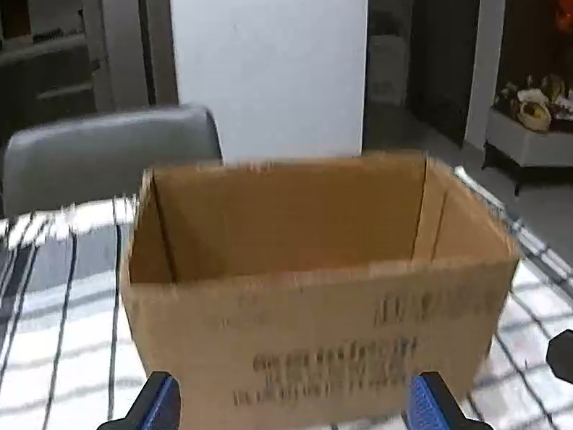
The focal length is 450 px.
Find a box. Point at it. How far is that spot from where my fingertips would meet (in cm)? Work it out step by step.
Where the fingertips would meet: at (293, 381), depth ≈ 13.1 cm
Box: at (293, 294), depth ≈ 22.9 cm
Ahead = object depth - fingertip depth = 22.9 - 13.1 = 9.8 cm
Right of the fingertips ≈ 0.0 cm
Down from the fingertips ≈ -2.0 cm
Straight-line distance = √(ahead² + right² + down²) = √(9.8² + 0.0² + (-2.0)²) = 10.0 cm
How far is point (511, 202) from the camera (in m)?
2.126
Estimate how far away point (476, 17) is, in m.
2.247
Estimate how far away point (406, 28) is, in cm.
312.5
